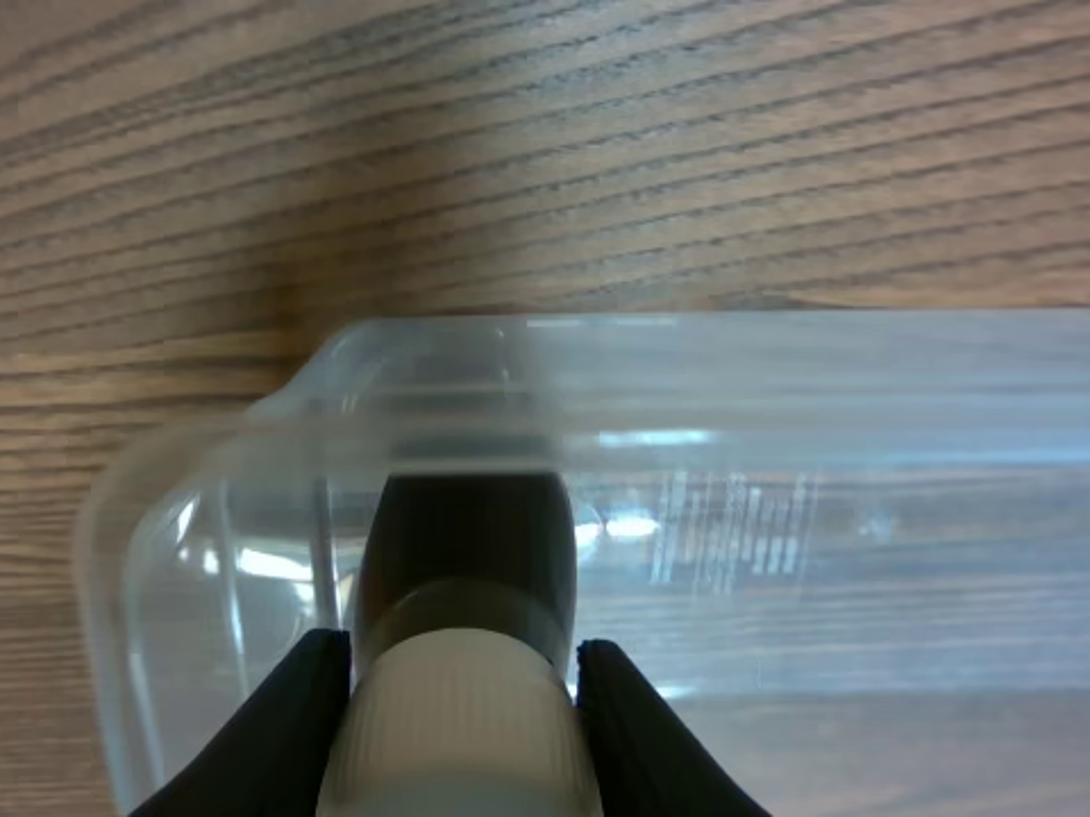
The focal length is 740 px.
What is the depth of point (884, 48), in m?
0.160
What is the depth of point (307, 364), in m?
0.184
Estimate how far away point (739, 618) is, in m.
0.209
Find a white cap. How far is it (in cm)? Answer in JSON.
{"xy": [462, 745], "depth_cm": 6.9}
